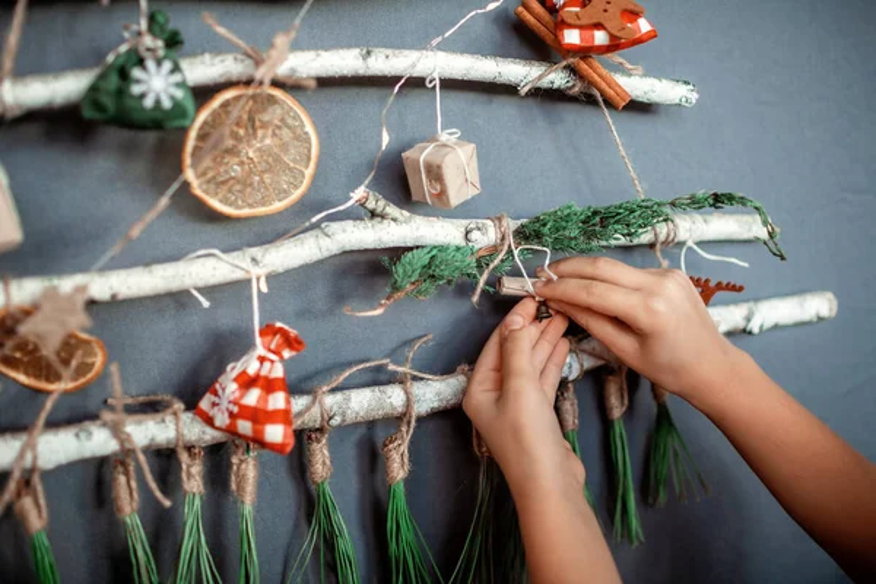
### Before the grasp: does the dried orange slice @ (250,152) fit within a 10 cm grip aperture?
Yep

### Tell me the width of the green fabric pouch in the real world. I need it in cm. Digits only.
6.3

### How far does the camera sit from the dried orange slice @ (250,152)? I need it in cm. Digits only.
56.5

